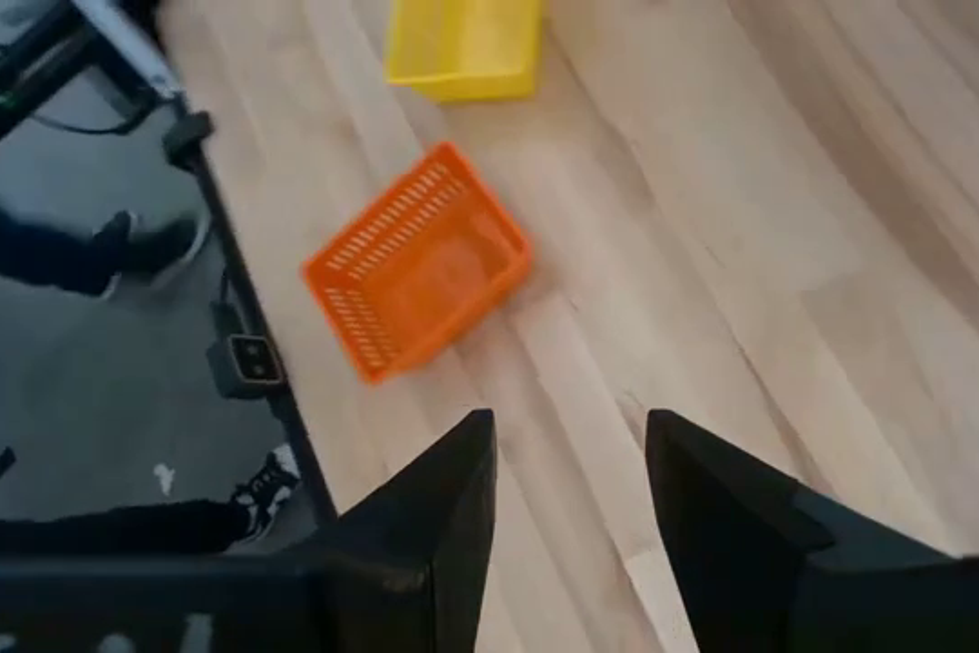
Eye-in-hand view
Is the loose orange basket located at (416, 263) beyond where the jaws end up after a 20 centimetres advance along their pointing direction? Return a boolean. true
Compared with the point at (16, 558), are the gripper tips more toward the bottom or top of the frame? top
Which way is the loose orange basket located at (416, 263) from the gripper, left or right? left
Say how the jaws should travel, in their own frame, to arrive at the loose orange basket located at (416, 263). left 9.8 centimetres / down 6.2 centimetres / forward 37.2 centimetres
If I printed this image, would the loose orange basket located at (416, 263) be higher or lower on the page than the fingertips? higher
